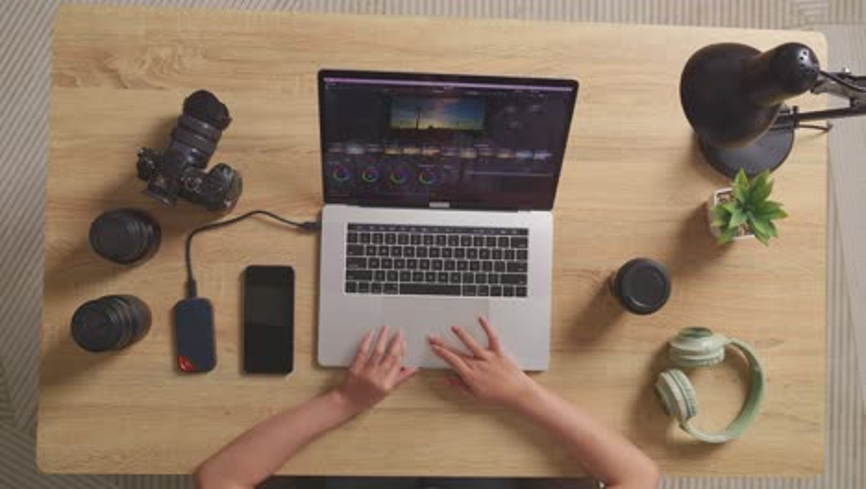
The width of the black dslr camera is 0.15 m.
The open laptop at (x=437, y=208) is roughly 0.34 m across.
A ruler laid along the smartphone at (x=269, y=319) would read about 0.16 m.
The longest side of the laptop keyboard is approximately 0.27 m.
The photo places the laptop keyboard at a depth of 1.38 m.
